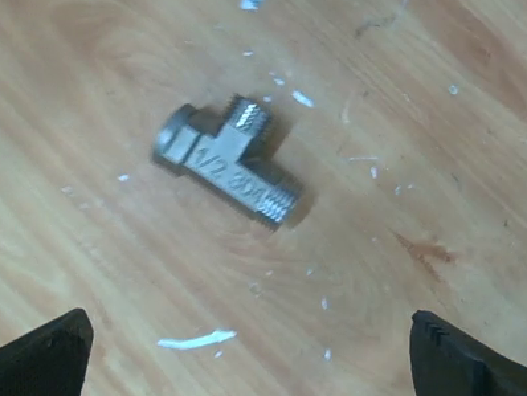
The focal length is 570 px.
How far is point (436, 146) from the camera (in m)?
0.207
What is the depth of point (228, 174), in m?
0.202
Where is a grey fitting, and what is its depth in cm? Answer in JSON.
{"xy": [211, 146], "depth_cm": 20.1}
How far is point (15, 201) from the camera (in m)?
0.242
